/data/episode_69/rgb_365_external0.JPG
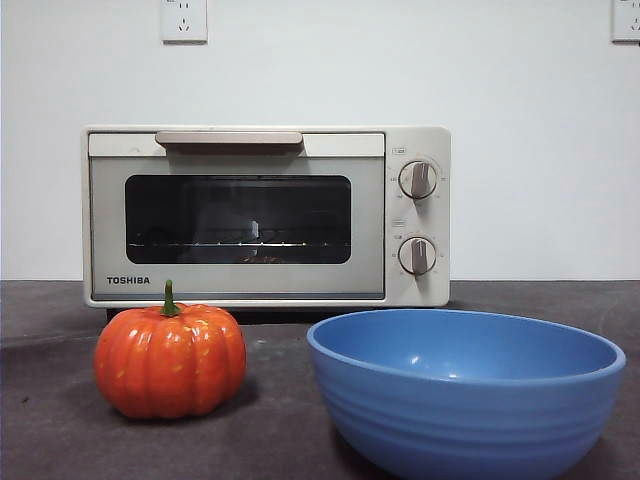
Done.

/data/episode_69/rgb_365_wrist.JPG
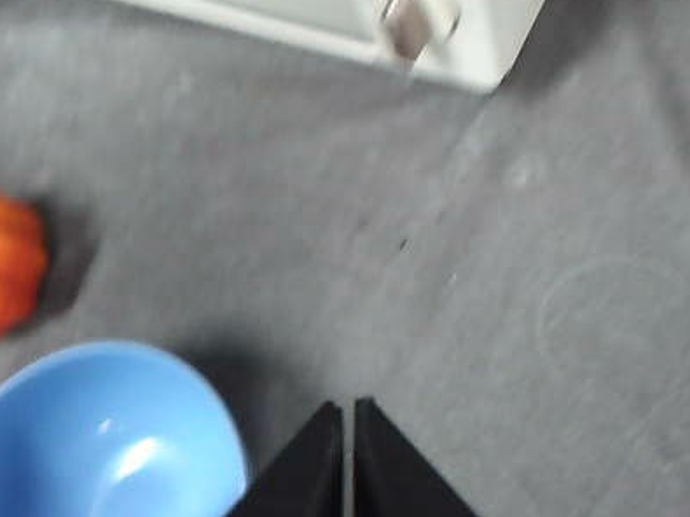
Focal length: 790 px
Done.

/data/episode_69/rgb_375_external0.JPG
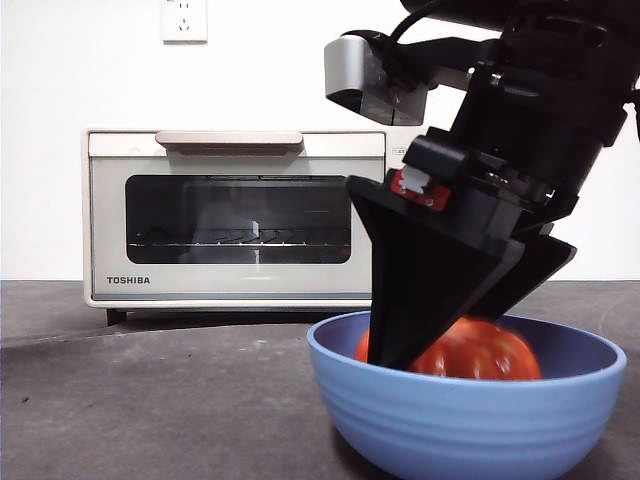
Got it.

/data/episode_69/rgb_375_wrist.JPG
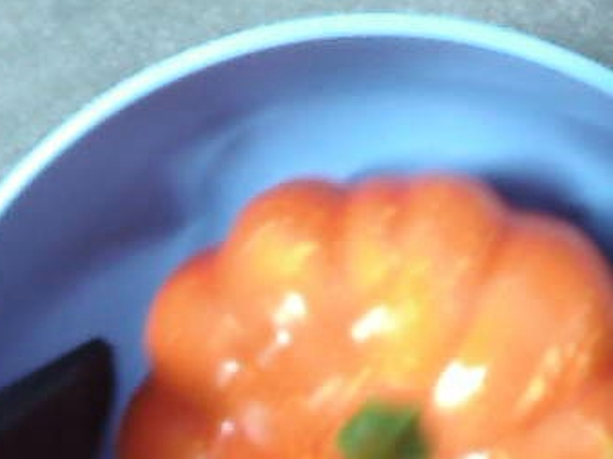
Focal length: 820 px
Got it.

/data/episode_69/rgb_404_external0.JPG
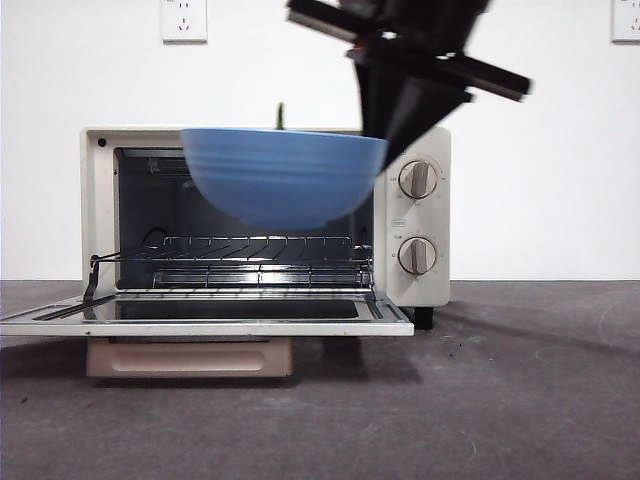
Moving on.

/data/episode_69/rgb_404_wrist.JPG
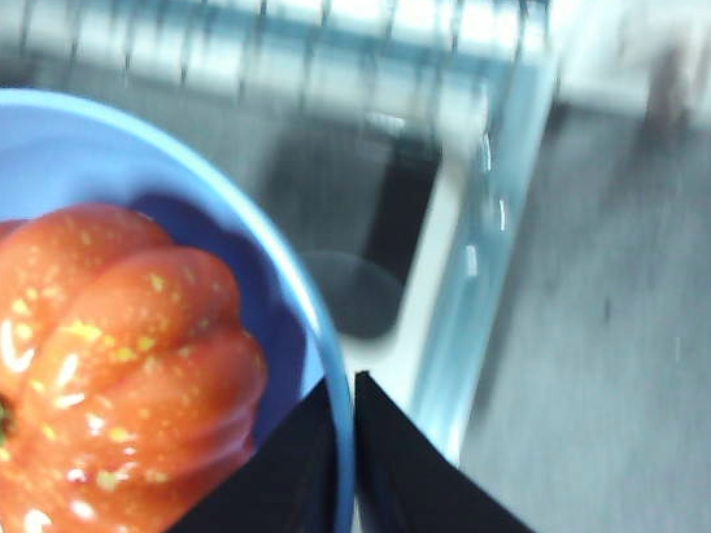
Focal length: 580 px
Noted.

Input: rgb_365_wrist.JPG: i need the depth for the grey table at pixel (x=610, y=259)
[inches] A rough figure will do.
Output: 13 inches.
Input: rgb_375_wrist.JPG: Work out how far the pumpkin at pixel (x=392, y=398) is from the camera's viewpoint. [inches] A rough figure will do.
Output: 4 inches.
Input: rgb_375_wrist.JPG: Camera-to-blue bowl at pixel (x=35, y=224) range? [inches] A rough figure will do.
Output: 5 inches.
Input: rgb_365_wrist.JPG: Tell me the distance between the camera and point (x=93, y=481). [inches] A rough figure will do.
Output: 14 inches.
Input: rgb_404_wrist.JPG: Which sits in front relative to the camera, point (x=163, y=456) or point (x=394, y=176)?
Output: Point (x=163, y=456).
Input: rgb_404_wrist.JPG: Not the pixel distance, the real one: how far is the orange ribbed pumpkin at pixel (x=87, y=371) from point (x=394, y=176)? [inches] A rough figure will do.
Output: 7 inches.
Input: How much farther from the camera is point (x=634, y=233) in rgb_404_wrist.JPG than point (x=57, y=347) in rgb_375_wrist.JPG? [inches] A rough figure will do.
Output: 4 inches.
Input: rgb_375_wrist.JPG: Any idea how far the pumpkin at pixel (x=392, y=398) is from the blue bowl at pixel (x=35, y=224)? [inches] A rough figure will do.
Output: 2 inches.
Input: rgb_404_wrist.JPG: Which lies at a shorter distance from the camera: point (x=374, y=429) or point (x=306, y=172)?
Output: Point (x=374, y=429).
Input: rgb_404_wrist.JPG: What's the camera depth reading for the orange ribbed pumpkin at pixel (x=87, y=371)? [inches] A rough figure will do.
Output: 4 inches.
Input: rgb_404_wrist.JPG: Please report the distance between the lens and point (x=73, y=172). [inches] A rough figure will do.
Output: 6 inches.
